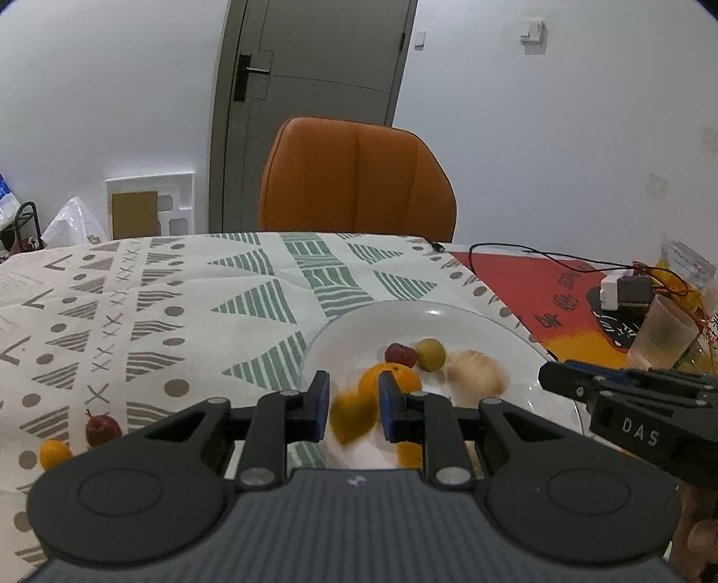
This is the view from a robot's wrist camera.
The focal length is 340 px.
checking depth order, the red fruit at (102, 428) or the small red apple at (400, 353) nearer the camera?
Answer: That's the red fruit.
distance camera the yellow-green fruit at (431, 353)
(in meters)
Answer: Approximately 0.263 meters.
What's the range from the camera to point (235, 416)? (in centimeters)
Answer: The depth is 9.0 centimeters.
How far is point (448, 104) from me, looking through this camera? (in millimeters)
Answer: Its depth is about 1180 millimeters.
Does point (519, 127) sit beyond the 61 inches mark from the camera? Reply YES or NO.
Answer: NO
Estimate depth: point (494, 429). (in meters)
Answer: Maybe 0.078 meters.
